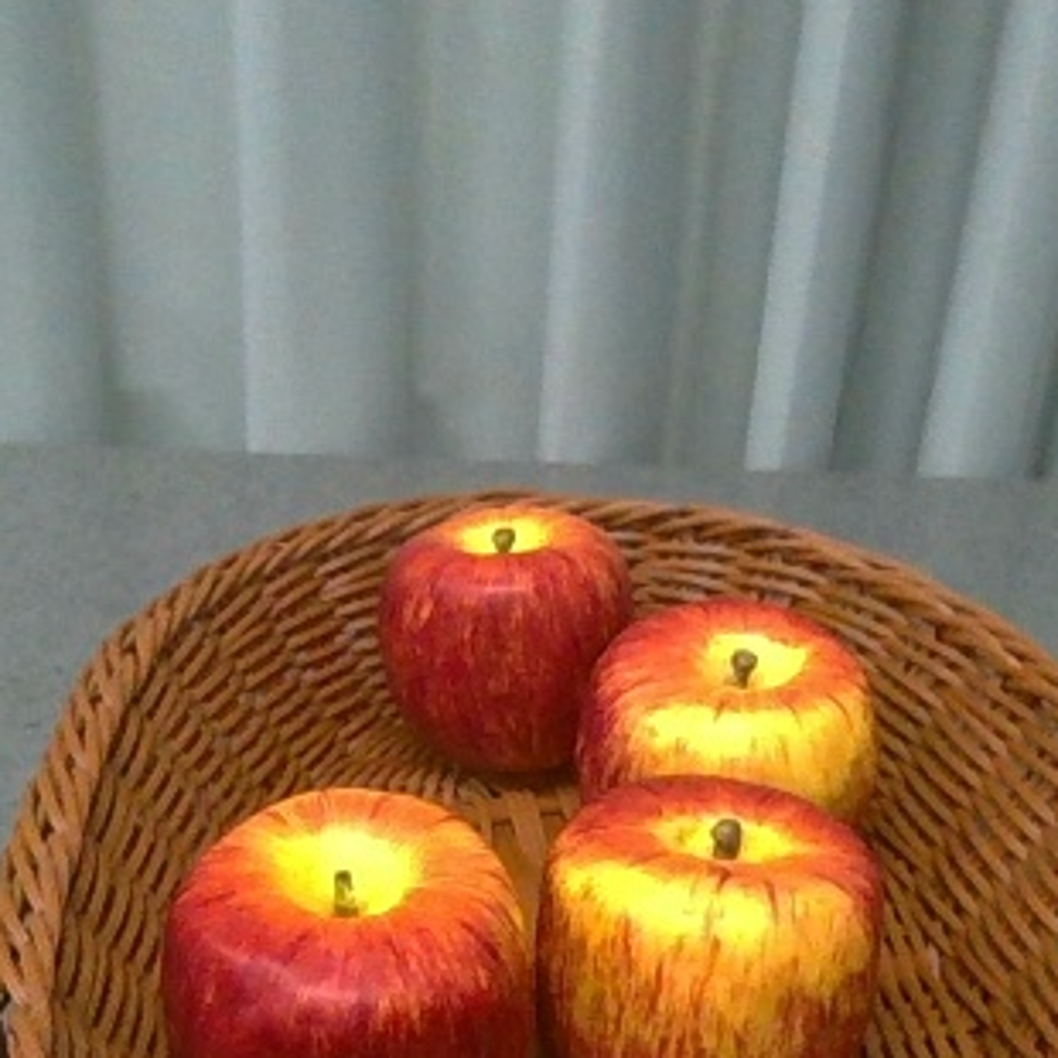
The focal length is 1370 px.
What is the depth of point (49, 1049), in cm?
22.2
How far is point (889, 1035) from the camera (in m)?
0.30
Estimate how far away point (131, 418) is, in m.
0.71
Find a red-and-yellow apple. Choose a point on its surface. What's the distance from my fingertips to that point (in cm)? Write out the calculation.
Where the fingertips would meet: at (549, 997), depth ≈ 10.2 cm
Red-and-yellow apple: at (503, 605), depth ≈ 34.3 cm
Forward = object depth − fingertip depth = 34.3 − 10.2 = 24.1 cm
Right of the fingertips ≈ 0.9 cm
Down from the fingertips ≈ -4.8 cm
Total distance = √(forward² + right² + down²) = √(24.1² + 0.9² + (-4.8)²) = 24.6 cm
